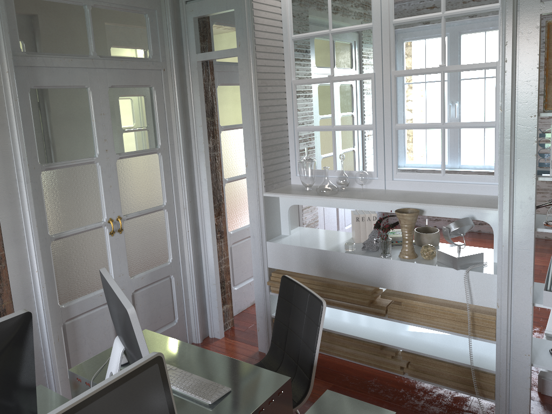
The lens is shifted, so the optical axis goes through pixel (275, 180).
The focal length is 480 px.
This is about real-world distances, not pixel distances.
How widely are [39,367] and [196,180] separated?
5.15 feet

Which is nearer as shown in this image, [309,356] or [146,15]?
[309,356]

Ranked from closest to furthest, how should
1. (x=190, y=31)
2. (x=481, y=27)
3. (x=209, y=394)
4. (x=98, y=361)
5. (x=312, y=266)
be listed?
(x=209, y=394) → (x=98, y=361) → (x=481, y=27) → (x=312, y=266) → (x=190, y=31)

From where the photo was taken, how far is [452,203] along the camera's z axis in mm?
2604

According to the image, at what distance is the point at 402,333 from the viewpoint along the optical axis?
9.97ft

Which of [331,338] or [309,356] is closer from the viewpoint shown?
[309,356]

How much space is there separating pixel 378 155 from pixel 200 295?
69.0 inches

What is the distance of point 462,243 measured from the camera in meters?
2.66

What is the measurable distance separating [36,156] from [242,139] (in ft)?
6.05

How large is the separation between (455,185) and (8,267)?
8.32 feet

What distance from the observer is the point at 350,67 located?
10.3 ft

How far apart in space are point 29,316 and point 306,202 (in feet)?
6.83

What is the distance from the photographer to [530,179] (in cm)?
231

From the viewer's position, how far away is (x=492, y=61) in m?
2.65

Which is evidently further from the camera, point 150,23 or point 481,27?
point 150,23

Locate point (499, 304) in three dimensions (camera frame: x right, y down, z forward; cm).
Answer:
(117, 65, 249)

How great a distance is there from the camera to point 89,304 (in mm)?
2976

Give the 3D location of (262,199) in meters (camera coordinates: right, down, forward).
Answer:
(-0.09, 0.13, 3.28)

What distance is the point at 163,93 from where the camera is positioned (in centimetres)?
339

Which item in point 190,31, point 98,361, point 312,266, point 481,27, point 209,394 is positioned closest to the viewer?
point 209,394

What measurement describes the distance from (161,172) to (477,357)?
234 centimetres

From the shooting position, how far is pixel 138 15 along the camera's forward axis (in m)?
3.20

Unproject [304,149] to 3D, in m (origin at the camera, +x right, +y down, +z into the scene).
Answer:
(0.21, -0.22, 3.44)
